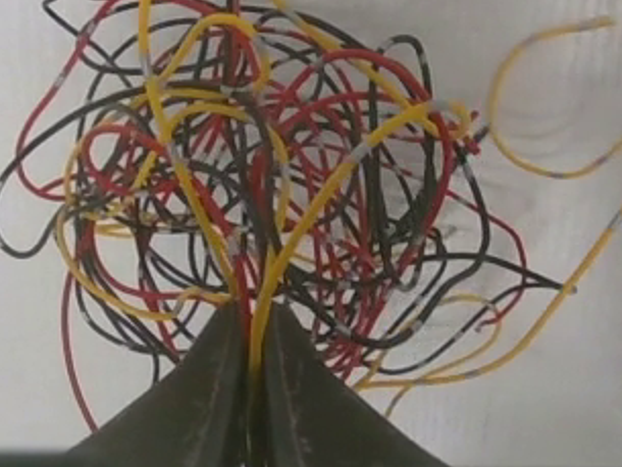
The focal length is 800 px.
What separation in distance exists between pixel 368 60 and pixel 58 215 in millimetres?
102

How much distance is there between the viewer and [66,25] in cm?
23.5

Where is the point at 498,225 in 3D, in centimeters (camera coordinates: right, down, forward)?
(5.3, -0.2, 22.9)

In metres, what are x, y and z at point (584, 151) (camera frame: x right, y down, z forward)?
(0.073, -0.022, 0.218)

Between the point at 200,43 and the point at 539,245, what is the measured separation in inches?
4.35

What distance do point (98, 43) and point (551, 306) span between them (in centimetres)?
15.4

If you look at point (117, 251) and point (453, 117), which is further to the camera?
point (117, 251)

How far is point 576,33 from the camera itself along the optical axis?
0.682ft

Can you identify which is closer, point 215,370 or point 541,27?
point 215,370

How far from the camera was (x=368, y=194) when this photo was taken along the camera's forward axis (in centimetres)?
21.8

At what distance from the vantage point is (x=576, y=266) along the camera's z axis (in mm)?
229

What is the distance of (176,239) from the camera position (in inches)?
9.70

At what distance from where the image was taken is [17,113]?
248mm

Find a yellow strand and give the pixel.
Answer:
(311, 215)

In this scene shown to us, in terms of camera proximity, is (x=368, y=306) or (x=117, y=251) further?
(x=117, y=251)

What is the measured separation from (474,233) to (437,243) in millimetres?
11

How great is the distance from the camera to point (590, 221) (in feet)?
0.734

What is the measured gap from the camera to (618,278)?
228 millimetres
